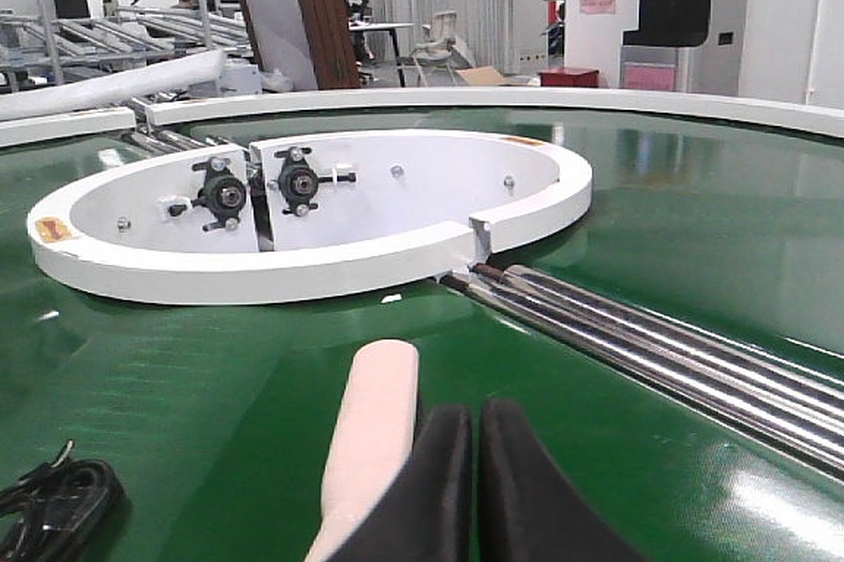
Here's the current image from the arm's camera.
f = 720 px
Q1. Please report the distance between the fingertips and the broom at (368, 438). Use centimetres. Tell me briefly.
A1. About 22.3 cm from the broom at (368, 438).

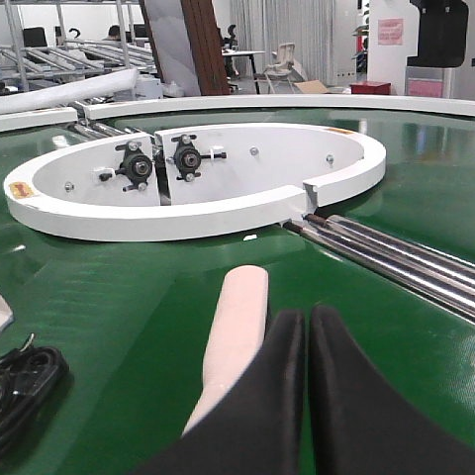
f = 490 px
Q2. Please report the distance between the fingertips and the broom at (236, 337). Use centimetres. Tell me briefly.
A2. About 21.8 cm from the broom at (236, 337).

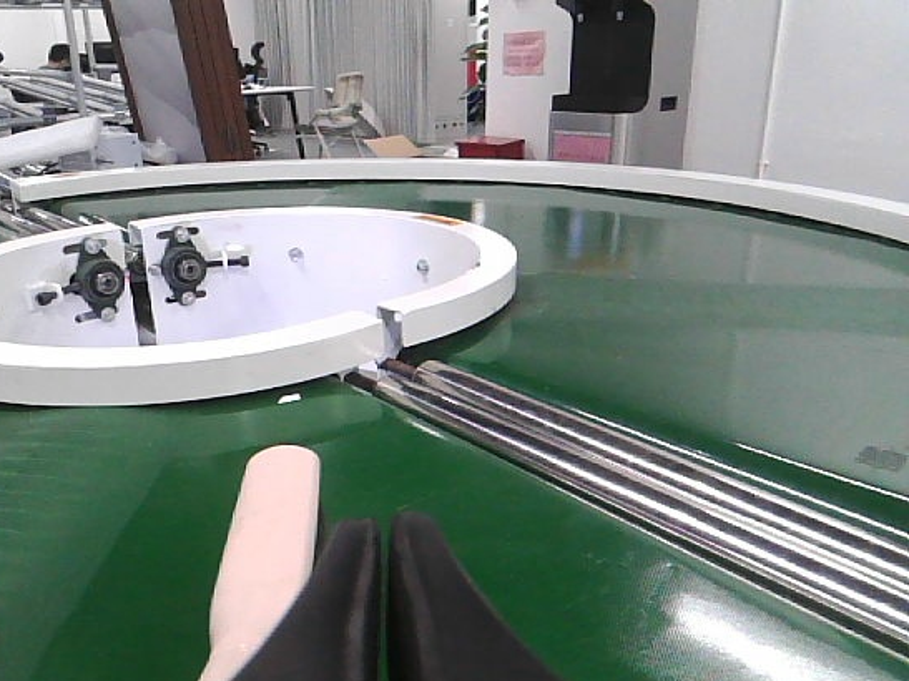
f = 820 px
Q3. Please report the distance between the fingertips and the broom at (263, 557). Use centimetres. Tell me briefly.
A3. About 22.3 cm from the broom at (263, 557).

